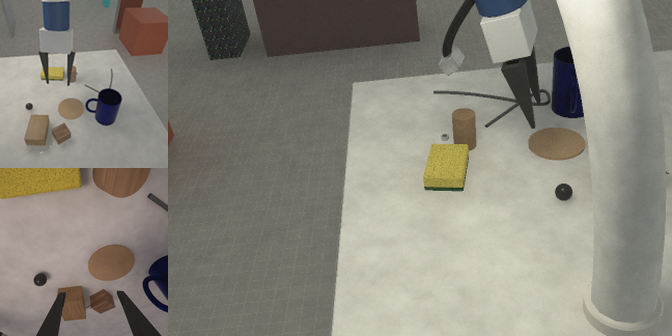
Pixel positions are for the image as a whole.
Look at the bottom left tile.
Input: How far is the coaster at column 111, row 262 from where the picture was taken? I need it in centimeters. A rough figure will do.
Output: 21
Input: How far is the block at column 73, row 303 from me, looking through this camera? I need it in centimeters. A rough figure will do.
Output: 23
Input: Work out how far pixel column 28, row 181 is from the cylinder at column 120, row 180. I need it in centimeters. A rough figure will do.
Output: 9
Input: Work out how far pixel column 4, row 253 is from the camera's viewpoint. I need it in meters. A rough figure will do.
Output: 0.20
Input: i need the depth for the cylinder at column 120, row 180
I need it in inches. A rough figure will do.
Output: 3
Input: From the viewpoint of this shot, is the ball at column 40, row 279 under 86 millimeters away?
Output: no
